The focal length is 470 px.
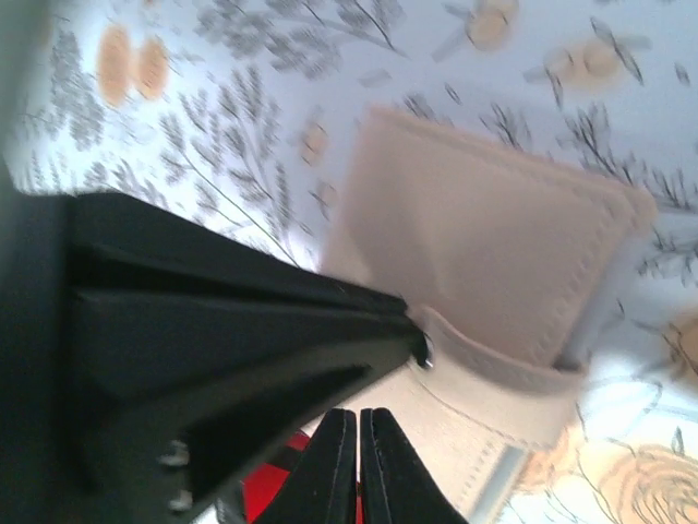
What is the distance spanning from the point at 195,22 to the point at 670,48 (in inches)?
7.10

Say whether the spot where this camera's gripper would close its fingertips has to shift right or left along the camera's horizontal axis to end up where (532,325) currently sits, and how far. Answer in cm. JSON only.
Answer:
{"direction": "right", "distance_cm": 4.0}

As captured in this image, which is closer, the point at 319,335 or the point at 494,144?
the point at 319,335

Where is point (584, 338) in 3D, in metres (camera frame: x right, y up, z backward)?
(0.057, -0.018, -0.111)

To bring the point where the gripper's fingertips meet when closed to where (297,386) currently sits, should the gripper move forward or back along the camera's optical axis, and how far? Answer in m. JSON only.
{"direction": "forward", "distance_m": 0.019}

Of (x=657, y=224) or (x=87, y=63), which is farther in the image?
(x=87, y=63)

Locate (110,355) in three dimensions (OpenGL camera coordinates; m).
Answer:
(-0.035, -0.014, -0.068)

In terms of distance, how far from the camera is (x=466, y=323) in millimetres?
116

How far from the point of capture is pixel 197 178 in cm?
21.1

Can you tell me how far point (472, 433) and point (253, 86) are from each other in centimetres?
14.5

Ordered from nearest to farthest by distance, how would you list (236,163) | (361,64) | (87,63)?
(361,64) → (236,163) → (87,63)

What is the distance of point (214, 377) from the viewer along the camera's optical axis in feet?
0.248

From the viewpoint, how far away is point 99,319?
2.80 inches

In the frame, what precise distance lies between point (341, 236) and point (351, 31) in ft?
0.215

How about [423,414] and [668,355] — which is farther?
[423,414]

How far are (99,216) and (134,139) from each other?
17.8cm

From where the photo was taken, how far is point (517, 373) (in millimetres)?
105

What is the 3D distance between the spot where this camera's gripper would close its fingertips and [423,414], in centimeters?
3.5

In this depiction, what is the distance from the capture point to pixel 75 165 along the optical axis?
0.978ft

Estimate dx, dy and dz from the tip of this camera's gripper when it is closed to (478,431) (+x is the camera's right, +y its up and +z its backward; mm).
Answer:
(29, -7, -20)

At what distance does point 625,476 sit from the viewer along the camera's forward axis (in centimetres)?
10.8

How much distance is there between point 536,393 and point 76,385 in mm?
89

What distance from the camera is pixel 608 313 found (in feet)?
0.353

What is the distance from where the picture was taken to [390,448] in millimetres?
73

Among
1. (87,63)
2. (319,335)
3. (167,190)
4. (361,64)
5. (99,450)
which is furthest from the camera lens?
(87,63)

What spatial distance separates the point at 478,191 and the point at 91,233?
8.5 cm

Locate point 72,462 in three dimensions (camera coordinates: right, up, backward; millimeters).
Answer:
(-39, -28, -66)
